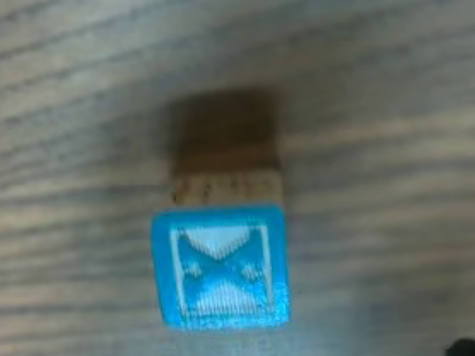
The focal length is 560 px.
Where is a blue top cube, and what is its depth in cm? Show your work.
Position in the image: (217, 243)
Endpoints: (155, 271), (285, 264)
Size in the image = sqrt((285 - 155)^2 + (271 - 264)^2) = 130 px
Actual size: about 3.0 cm
Depth = focal length * actual size / size in the image = 560 * 3.0 / 130 = 12.9 cm
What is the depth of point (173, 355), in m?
0.168
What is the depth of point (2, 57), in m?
0.149
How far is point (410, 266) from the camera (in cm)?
15.6
